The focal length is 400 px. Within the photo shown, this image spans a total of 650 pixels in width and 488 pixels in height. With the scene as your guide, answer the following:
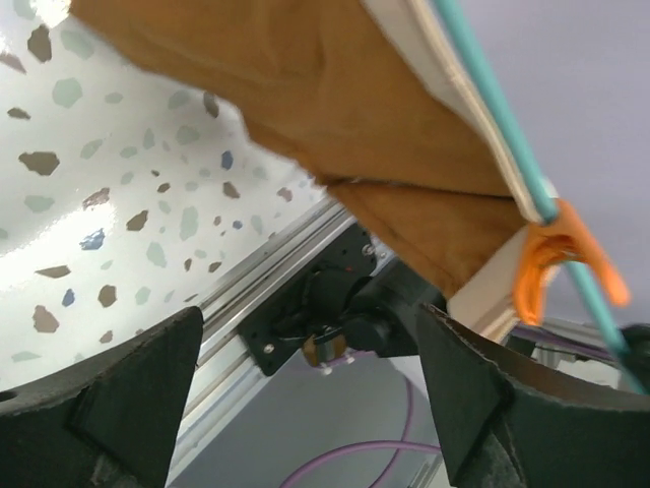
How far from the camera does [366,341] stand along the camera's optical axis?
0.332 metres

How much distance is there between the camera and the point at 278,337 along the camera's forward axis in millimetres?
393

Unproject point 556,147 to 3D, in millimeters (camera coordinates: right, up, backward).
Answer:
(274, 121, -479)

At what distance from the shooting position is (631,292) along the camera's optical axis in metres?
0.517

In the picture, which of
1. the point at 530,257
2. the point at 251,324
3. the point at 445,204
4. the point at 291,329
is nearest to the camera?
the point at 530,257

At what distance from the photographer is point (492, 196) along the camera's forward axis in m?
0.172

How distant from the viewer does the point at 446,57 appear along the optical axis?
0.132 meters

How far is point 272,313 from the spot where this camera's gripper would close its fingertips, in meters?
0.248

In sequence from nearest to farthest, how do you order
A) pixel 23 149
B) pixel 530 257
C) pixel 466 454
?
1. pixel 466 454
2. pixel 530 257
3. pixel 23 149

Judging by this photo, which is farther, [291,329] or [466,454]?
[291,329]

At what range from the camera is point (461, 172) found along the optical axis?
0.560ft

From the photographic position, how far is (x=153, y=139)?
11.42 inches

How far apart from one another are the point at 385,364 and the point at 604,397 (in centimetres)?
51.3

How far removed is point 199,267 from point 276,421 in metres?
0.198

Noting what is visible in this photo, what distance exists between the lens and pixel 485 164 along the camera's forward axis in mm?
161

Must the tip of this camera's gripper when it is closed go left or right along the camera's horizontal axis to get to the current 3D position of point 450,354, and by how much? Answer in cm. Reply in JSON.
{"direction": "right", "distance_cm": 4.2}

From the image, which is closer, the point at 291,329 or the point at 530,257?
the point at 530,257

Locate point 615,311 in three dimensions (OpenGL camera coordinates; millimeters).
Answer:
(396, -89, -545)

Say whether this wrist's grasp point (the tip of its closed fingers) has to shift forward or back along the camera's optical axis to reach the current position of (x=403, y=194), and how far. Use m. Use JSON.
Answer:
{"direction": "forward", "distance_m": 0.047}

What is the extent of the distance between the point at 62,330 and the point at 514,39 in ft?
1.699

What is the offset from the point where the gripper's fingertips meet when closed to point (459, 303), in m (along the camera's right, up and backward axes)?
(0.069, -0.002, -0.040)

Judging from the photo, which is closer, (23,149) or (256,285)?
(23,149)

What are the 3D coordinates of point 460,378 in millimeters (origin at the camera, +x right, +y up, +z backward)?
(34, -34, -103)

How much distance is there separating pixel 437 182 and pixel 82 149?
0.747ft

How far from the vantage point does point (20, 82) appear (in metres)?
0.230

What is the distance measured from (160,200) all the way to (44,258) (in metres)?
0.085

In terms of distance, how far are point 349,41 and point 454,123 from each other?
0.052 meters
